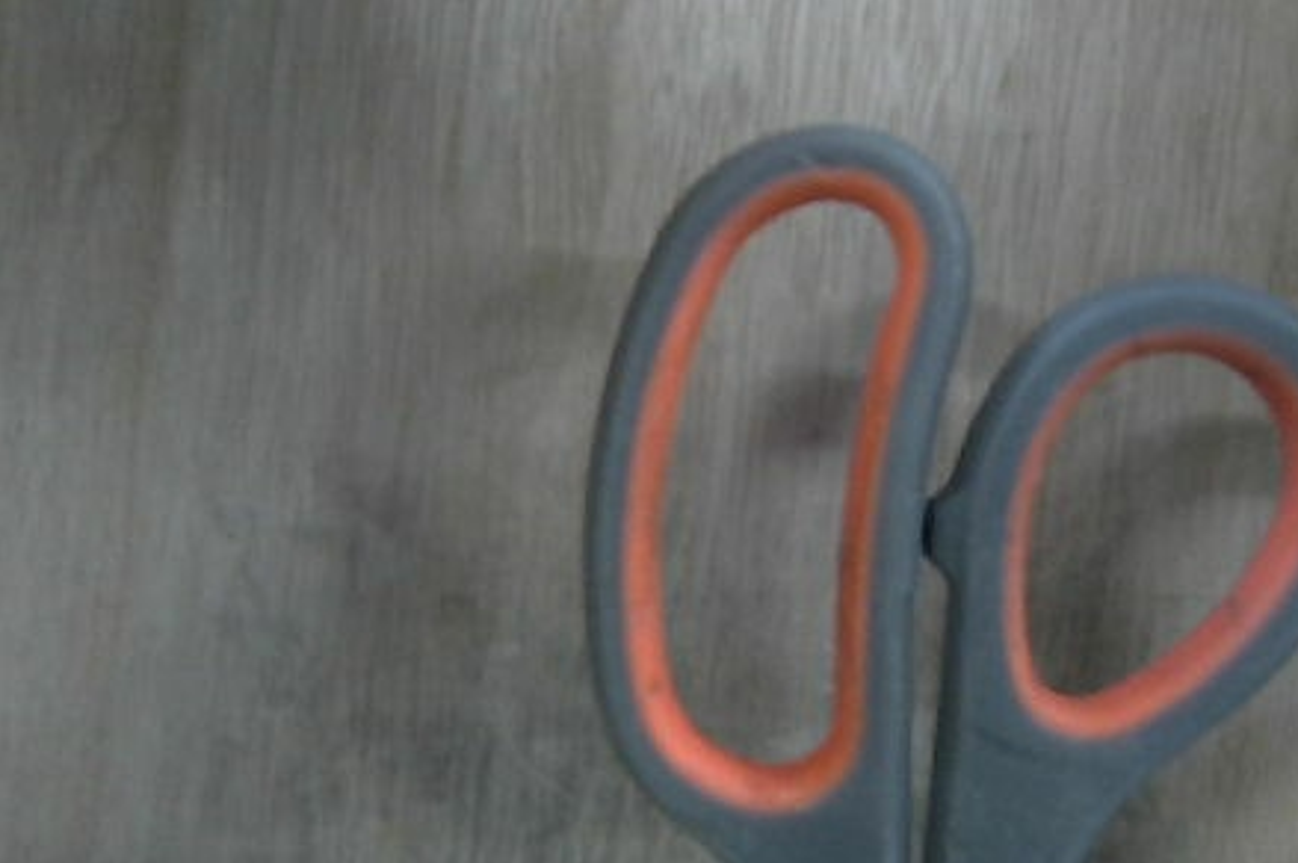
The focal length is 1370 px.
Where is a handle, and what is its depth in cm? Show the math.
Location: (811, 831)
Edge pixels: (590, 609), (908, 637)
Size in the image = √((908 − 590)² + (637 − 609)²) = 319 px
Physical size ≈ 3.3 cm
Distance from the camera = focal length × physical size ÷ size in the image = 1370 × 3.3 ÷ 319 = 14.2 cm
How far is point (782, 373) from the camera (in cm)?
17.3
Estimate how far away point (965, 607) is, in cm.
13.9
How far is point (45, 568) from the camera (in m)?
0.171
